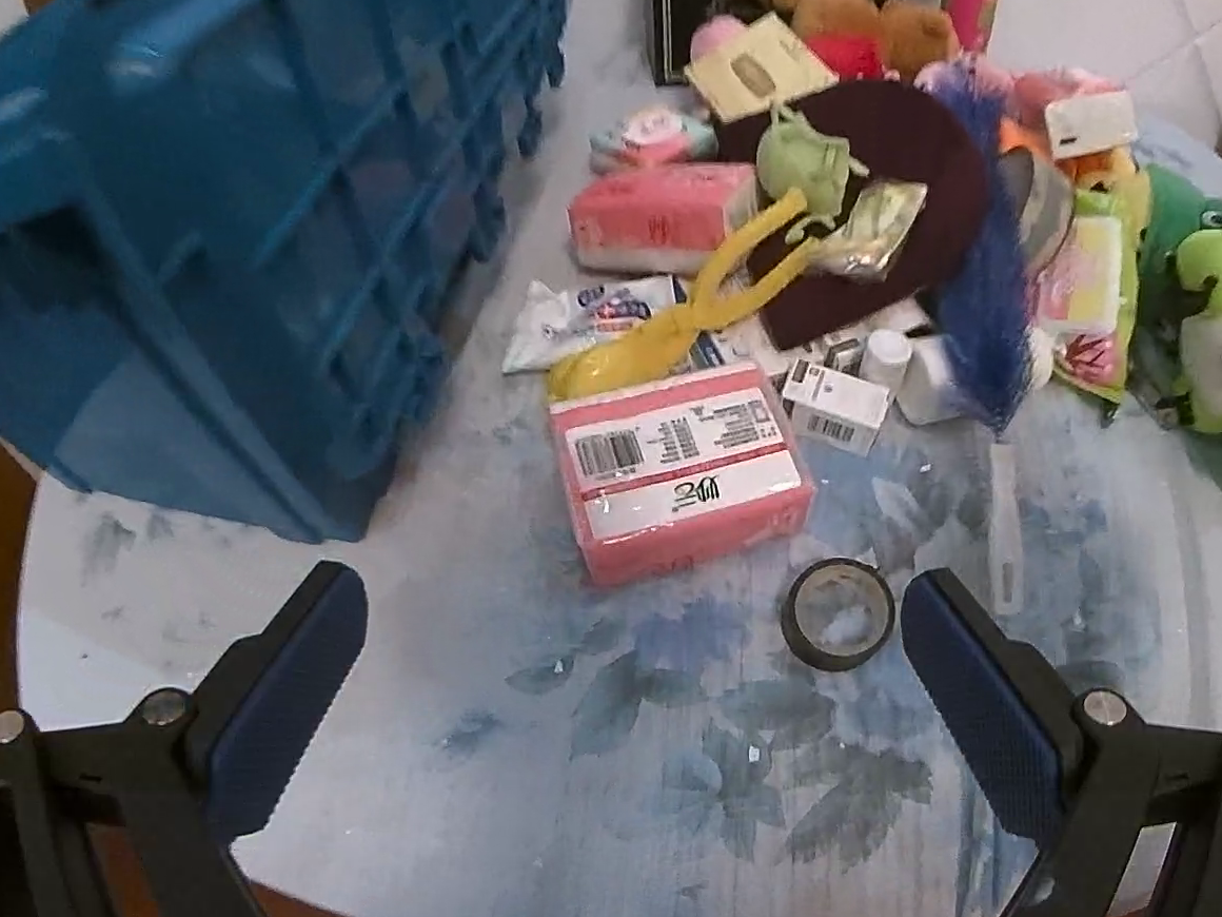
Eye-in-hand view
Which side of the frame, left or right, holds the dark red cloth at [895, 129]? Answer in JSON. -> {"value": "right"}
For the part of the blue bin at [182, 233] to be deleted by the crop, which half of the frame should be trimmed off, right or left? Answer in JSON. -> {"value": "left"}
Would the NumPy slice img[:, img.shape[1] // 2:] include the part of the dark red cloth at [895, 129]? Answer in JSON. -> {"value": "yes"}
